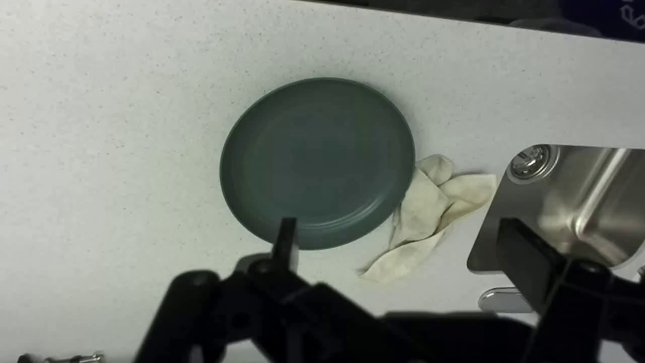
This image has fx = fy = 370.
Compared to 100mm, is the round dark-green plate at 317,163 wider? yes
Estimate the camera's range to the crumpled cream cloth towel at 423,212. 515mm
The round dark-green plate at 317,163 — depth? 498mm
